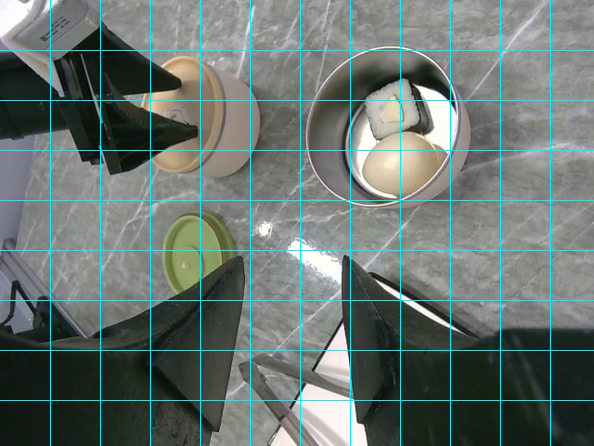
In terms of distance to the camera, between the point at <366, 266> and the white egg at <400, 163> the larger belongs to the point at <366, 266>.
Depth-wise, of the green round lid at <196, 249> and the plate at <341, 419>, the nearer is the plate.
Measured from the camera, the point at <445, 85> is 27.2 cm away.
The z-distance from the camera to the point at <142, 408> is 6.2 cm.
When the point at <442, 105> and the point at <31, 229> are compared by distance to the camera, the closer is the point at <442, 105>.
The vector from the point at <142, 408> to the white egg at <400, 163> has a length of 24.4 cm.
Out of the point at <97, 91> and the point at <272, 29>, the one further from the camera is the point at <272, 29>.
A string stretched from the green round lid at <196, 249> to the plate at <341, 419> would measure 24.4 cm.
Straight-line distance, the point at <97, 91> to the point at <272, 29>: 22.1 cm.
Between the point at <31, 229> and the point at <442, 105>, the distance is 77.3 cm.
